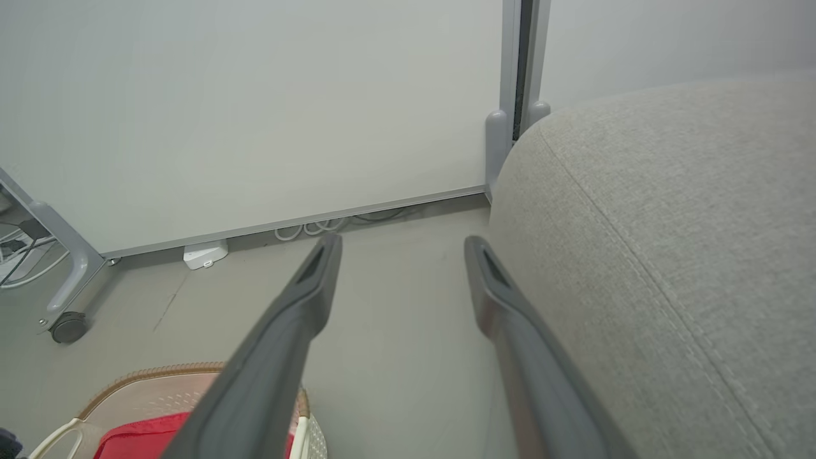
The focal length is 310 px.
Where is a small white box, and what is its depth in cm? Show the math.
Pixel: (206, 253)
Edge pixels: (183, 259), (227, 251)
Apparent size = √((227 − 183)² + (259 − 251)²) = 45 px
Real size ≈ 9.9 cm
Distance from the camera = focal length × real size / apparent size = 310 × 9.9 / 45 = 68.2 cm
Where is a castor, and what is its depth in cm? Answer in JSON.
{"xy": [67, 327], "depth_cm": 60.1}
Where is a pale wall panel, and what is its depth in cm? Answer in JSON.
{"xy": [255, 96], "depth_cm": 51.6}
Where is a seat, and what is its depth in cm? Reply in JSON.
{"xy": [669, 224], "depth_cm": 17.4}
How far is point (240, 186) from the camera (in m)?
0.626
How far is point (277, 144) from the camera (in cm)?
57.5
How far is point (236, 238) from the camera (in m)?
0.801
